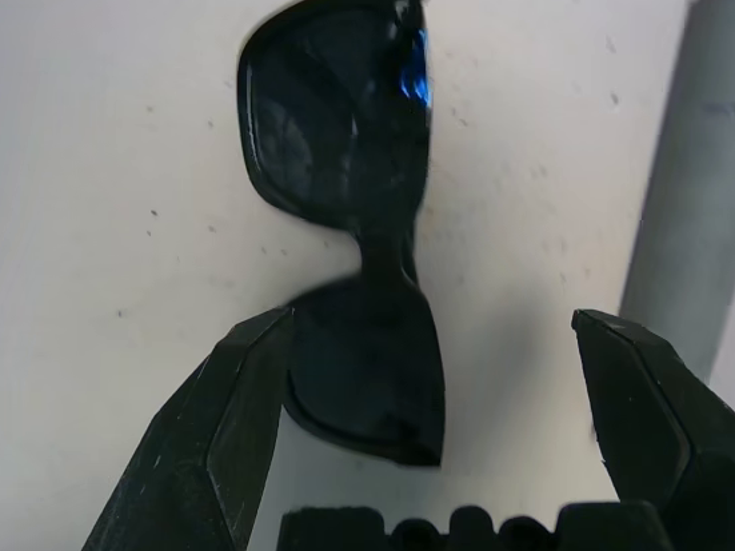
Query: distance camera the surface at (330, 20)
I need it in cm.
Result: 13.9 centimetres or so.
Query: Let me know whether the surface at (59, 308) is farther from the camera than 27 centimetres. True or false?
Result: False.
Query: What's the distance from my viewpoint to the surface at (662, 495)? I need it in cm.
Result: It's 8.2 centimetres away.
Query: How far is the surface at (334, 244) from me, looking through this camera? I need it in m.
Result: It's roughly 0.167 metres from the lens.
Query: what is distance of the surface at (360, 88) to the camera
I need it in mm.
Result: Estimated at 143 millimetres.
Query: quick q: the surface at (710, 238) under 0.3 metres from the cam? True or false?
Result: True.
